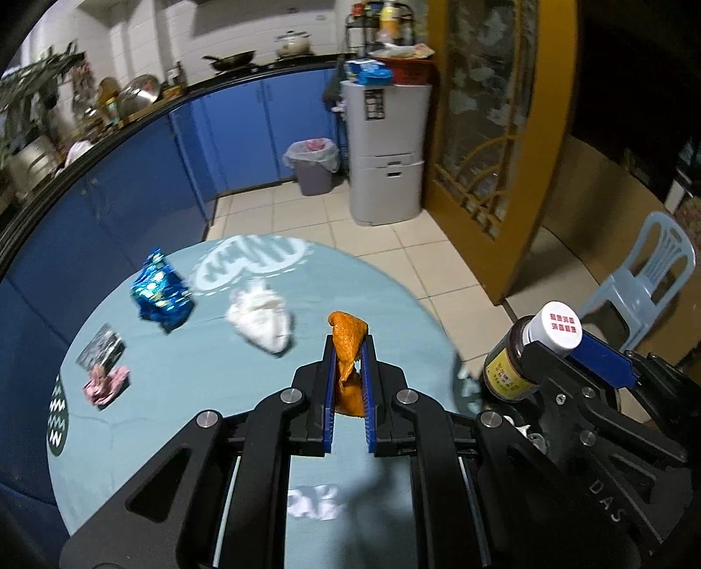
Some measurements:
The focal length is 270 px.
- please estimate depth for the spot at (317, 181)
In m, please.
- About 1.511 meters.
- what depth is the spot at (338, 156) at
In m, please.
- 1.466 meters, roughly.
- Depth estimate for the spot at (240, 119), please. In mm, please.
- Roughly 1304 millimeters.
